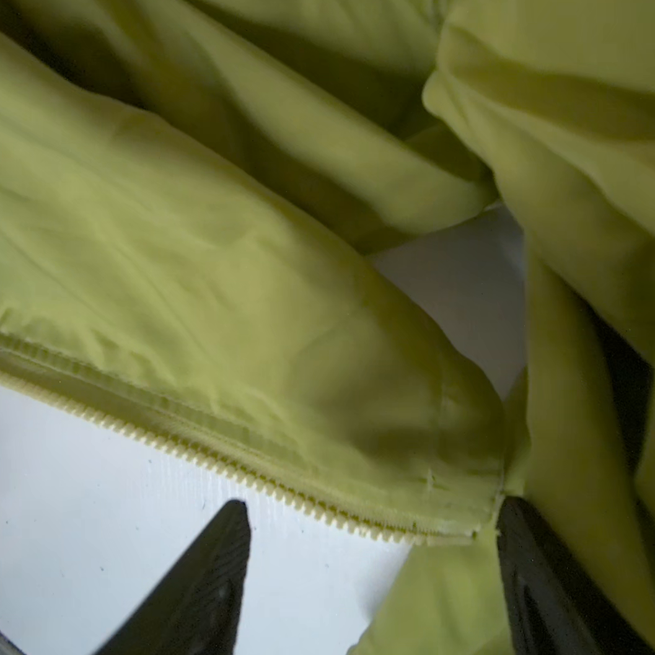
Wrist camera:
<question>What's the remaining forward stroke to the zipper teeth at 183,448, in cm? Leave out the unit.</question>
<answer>2.9</answer>
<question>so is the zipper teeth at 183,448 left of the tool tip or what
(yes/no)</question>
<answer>yes</answer>
